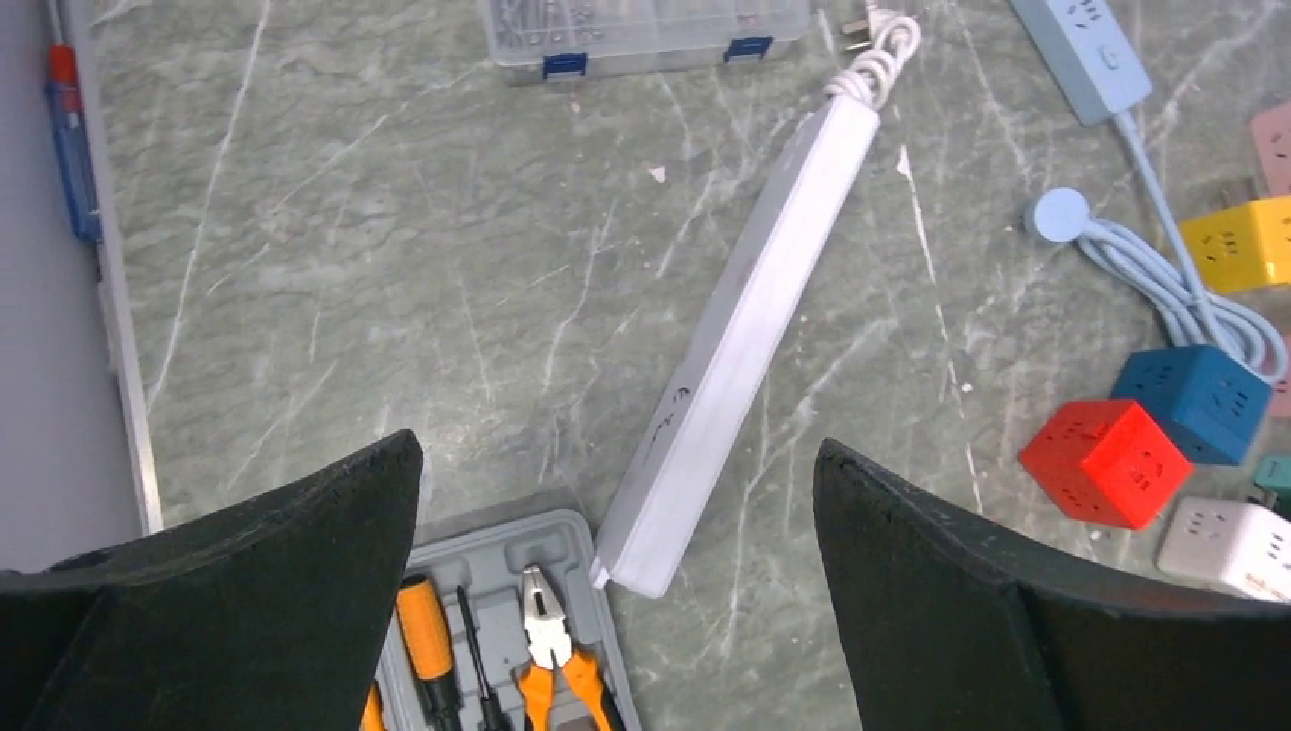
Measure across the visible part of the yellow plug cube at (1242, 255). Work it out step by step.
Real span ≈ 5.7 cm
Opposite edges: (1234, 208), (1248, 289)
Span in pixels = √((1248 - 1234)² + (289 - 208)²) = 82 px
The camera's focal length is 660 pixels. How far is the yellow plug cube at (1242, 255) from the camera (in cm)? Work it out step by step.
Depth = focal length × real span / span in pixels = 660 × 5.7 / 82 = 45.9 cm
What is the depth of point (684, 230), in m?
0.43
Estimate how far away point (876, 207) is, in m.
0.46
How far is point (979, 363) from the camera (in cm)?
46.0
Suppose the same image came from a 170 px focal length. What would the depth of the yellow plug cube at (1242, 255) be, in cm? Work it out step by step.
Depth = focal length × real span / span in pixels = 170 × 5.7 / 82 = 11.8 cm
